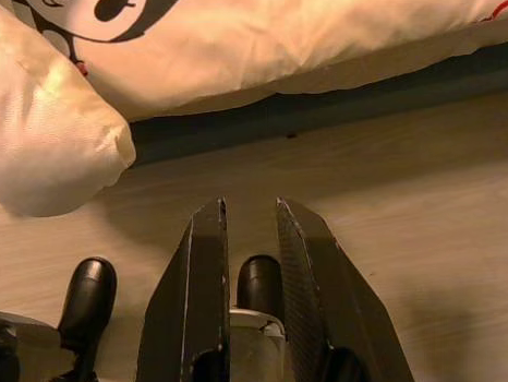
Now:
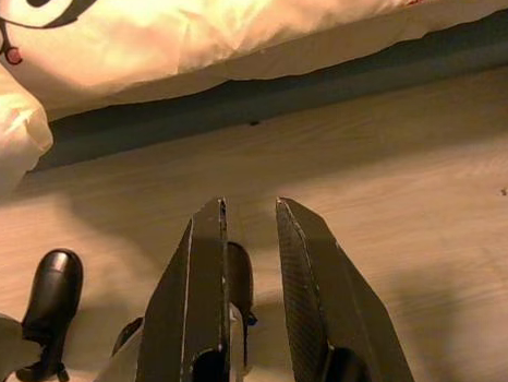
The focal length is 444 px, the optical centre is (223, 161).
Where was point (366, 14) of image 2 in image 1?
[437, 32]
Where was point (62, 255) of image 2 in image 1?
[97, 264]
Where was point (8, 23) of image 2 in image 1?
[75, 37]
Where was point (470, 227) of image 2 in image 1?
out of view
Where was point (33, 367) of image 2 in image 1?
[67, 375]
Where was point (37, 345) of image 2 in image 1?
[72, 353]
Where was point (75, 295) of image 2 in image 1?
[109, 304]
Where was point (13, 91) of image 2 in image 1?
[102, 107]
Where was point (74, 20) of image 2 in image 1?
[141, 34]
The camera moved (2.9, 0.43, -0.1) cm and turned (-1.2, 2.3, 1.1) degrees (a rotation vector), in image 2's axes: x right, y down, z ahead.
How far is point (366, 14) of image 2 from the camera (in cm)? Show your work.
Same point in image 1: (437, 32)
Lens distortion: small
Corrected for the turn = (437, 32) rotated by (1.2, -2.3, -1.1) degrees = (414, 20)
Disparity in x = 414 − 366 = 48 px
Pixels from centre = 414 − 223 = 191 px
Depth = (focal length × move right − pixels from centre × move ahead) ÷ disparity = (444 × 2.9 − 191 × (-0.1)) ÷ 48 = (1287.6 − (-19.1)) ÷ 48 = 1306.7 ÷ 48 = 27.2 cm
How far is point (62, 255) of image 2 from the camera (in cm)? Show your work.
Same point in image 1: (97, 264)
Lens distortion: small
Corrected for the turn = (97, 264) rotated by (1.2, -2.3, -1.1) degrees = (80, 258)
Disparity in x = 80 − 62 = 18 px
Pixels from centre = 80 − 223 = -143 px
Depth = (focal length × move right − pixels from centre × move ahead) ÷ disparity = (444 × 2.9 − (-143) × (-0.1)) ÷ 18 = (1287.6 − 14.3) ÷ 18 = 1273.3 ÷ 18 = 70.7 cm
